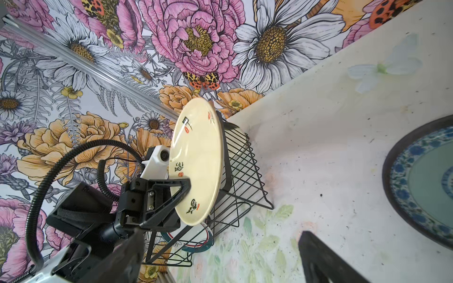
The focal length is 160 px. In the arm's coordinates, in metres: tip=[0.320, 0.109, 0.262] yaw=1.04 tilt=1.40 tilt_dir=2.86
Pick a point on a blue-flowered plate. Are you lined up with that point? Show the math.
Blue-flowered plate: pixel (408, 192)
Going straight down, the gripper lands: below the picture
Gap right in the picture ≈ 0.085 m
Gap up in the picture ≈ 0.077 m
Picture right, in the arm's axes = (cos(yaw), sin(yaw)) = (cos(1.04), sin(1.04)) = (0.506, 0.862)
Picture up, in the arm's axes = (-sin(yaw), cos(yaw)) = (-0.862, 0.506)
Move = gap right × picture right + gap up × picture up = 0.085 × (0.506, 0.862) + 0.077 × (-0.862, 0.506) = (-0.023, 0.112) m
Goal = tip + move = (0.320, 0.109) + (-0.023, 0.112) = (0.297, 0.221) m
Distance to move = √((-0.023)² + 0.112²) = 0.114 m
Lined up (within 0.02 m)? 0.114 ≥ 0.02, so no
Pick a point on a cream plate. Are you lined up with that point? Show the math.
Cream plate: pixel (197, 142)
Going straight down, the gripper lands: below the picture
Gap right in the picture ≈ -0.054 m
Gap up in the picture ≈ 0.134 m
Picture right, in the arm's axes = (cos(yaw), sin(yaw)) = (cos(1.04), sin(1.04)) = (0.506, 0.862)
Picture up, in the arm's axes = (-sin(yaw), cos(yaw)) = (-0.862, 0.506)
Move = gap right × picture right + gap up × picture up = -0.054 × (0.506, 0.862) + 0.134 × (-0.862, 0.506) = (-0.143, 0.021) m
Goal = tip + move = (0.320, 0.109) + (-0.143, 0.021) = (0.177, 0.130) m
Distance to move = √((-0.143)² + 0.021²) = 0.145 m
Lined up (within 0.02 m)? 0.145 ≥ 0.02, so no
